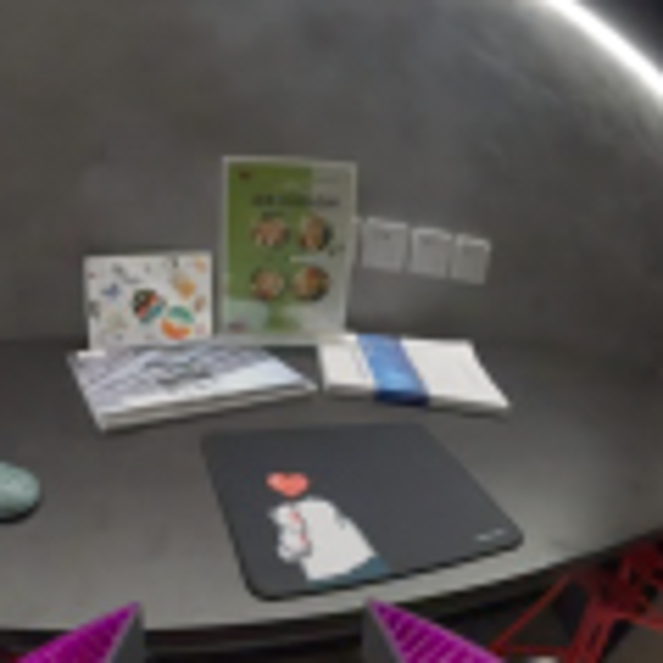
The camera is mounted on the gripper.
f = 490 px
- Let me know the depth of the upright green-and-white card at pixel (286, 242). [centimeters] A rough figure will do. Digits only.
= 77
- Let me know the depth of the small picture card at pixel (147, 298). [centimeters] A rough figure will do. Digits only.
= 75
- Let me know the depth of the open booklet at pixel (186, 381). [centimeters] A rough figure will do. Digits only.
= 63
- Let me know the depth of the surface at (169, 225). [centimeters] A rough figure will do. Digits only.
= 77
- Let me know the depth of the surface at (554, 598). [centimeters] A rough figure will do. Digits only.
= 137
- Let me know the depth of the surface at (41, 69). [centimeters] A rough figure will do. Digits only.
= 60
